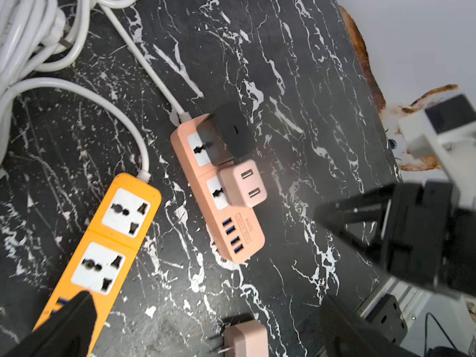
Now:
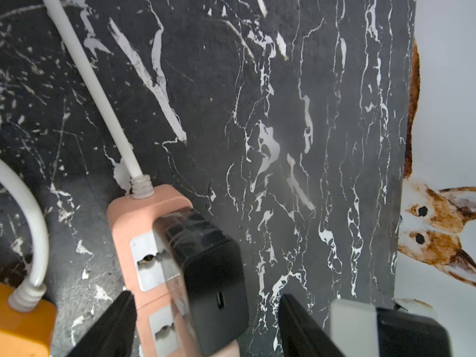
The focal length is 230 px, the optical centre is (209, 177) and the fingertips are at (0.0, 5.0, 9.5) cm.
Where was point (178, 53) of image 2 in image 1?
[188, 52]
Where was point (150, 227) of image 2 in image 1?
[195, 130]
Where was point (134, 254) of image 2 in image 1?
[190, 144]
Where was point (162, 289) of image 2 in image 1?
[210, 166]
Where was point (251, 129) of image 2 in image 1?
[240, 85]
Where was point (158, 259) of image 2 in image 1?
[203, 148]
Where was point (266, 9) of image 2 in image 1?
[229, 19]
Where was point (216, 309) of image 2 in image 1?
[234, 133]
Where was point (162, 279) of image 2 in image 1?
[208, 159]
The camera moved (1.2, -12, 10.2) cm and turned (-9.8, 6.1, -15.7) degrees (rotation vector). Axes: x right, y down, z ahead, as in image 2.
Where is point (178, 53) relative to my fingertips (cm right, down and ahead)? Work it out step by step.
Same point in image 1: (188, 52)
Lens distortion: small, but non-square pixels can throw off triangulation
Estimated depth ≈ 15.2 cm
Right of the camera ≈ -2.1 cm
Down from the camera ≈ -7.7 cm
From the fingertips = (right, down, depth) − fingertips = (-2.1, -7.7, 15.2) − (0.0, 5.0, 9.5) = (-2.1, -12.7, 5.7) cm
Is that point where the fingertips would close? no
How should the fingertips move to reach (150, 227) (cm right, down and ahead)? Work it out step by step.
Same point in image 1: (195, 130)
Lens distortion: small
Corrected for the turn = (195, 130) rotated by (9.8, -6.1, 15.7) degrees = (189, 81)
Shift in y = 81 − 227 = -146 px
Pixels from centre = 81 − 177 = -96 px
Depth = (focal length × move down − pixels from centre × move ahead) / shift = (230 × (-12) − (-96) × 10.2) / (-146) = (-2760 − (-979.2)) / (-146) = -1780.8 / (-146) = 12.2 cm
Right of the camera ≈ -3.2 cm
Down from the camera ≈ 2.5 cm
From the fingertips = (right, down, depth) − fingertips = (-3.2, 2.5, 12.2) − (0.0, 5.0, 9.5) = (-3.2, -2.5, 2.7) cm
Is that point where the fingertips would close? no
